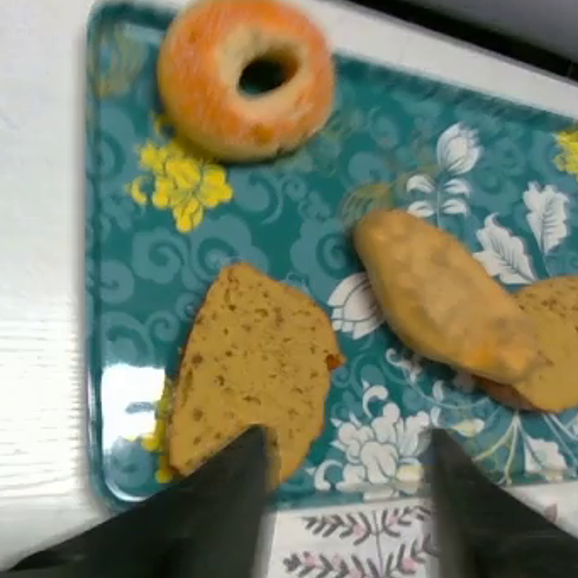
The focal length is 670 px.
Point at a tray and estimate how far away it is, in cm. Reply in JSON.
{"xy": [509, 175], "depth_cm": 47.2}
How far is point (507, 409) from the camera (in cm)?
43.5
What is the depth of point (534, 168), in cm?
48.7
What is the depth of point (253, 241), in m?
0.365
